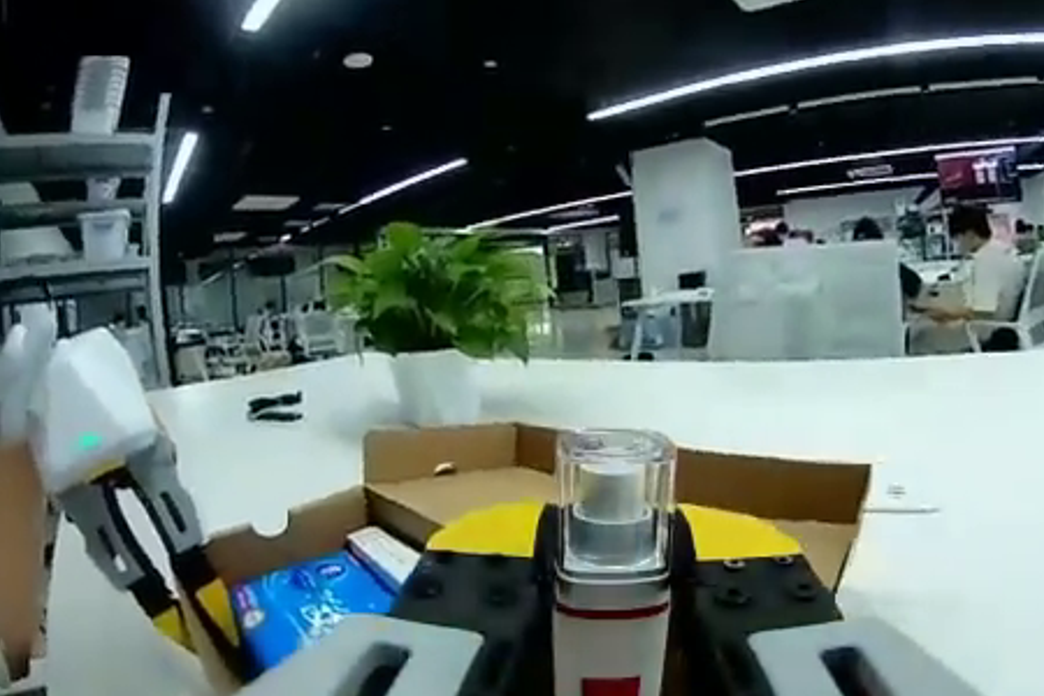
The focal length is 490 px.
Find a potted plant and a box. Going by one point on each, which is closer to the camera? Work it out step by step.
Potted plant: pixel (435, 302), depth ≈ 70.9 cm
Box: pixel (430, 476), depth ≈ 33.8 cm
Compare the depths: 33.8 < 70.9
Answer: box
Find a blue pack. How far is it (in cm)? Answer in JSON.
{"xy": [286, 609], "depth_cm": 17.9}
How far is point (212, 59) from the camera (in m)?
2.271
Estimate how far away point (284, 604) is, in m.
0.183
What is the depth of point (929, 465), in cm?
38.2
